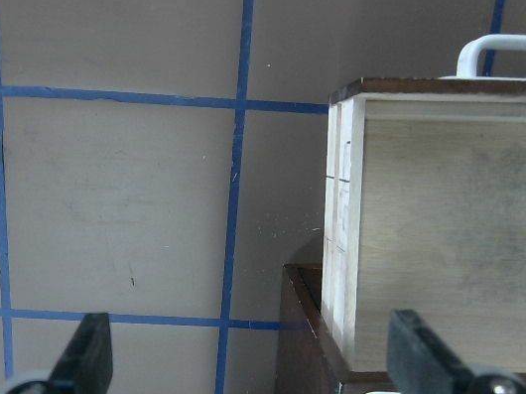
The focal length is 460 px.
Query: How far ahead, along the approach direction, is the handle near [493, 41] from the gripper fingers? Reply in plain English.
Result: The gripper's remaining advance to be level with the handle near [493, 41] is 186 millimeters.
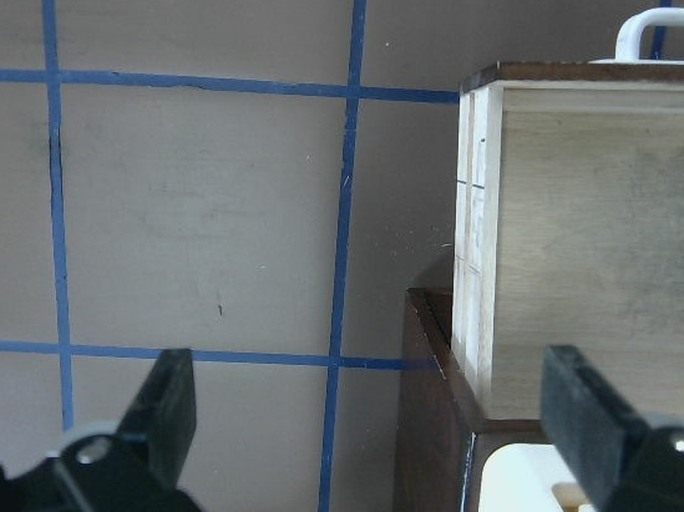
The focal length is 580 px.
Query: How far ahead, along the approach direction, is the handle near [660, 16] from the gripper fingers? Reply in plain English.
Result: The gripper's remaining advance to be level with the handle near [660, 16] is 196 millimeters.
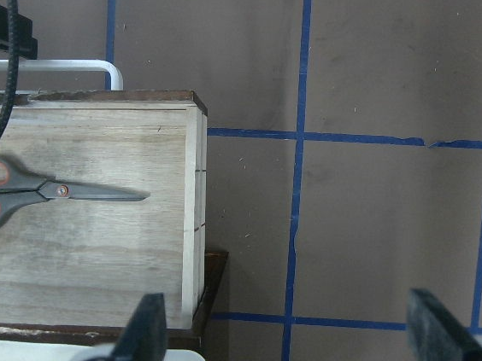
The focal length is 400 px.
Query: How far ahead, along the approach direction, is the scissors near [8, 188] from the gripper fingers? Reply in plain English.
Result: The gripper's remaining advance to be level with the scissors near [8, 188] is 224 millimeters.
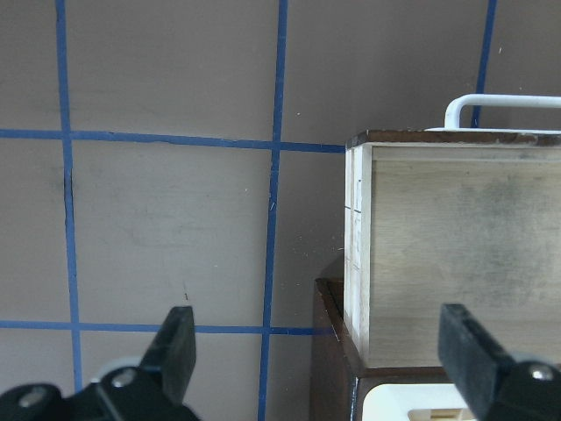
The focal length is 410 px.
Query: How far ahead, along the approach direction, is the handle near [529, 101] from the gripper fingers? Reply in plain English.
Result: The gripper's remaining advance to be level with the handle near [529, 101] is 225 millimeters.
